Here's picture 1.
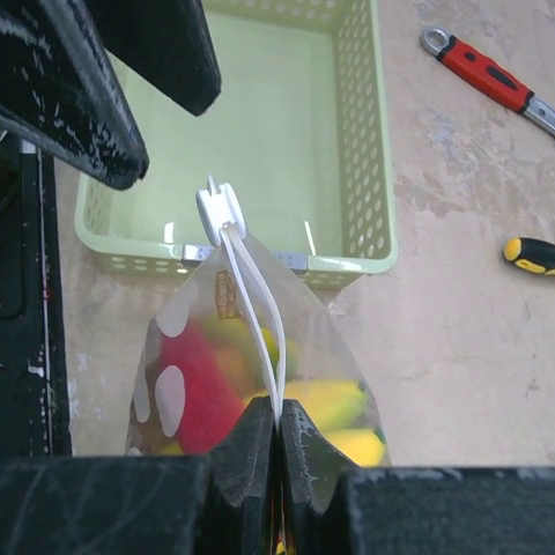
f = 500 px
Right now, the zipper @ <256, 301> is 3.3 cm from the gripper tips.
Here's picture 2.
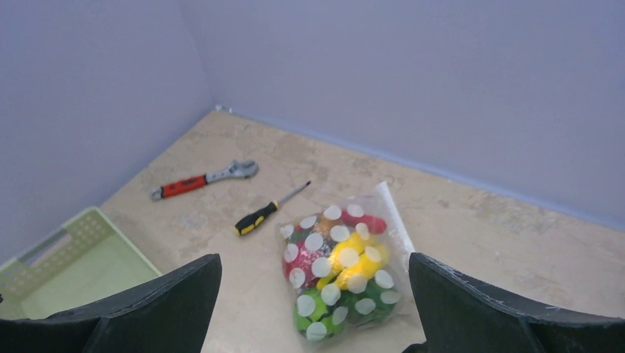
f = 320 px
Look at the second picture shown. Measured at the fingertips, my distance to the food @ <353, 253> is 34.0 cm.
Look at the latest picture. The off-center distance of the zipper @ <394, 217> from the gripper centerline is 14.2 cm to the right.
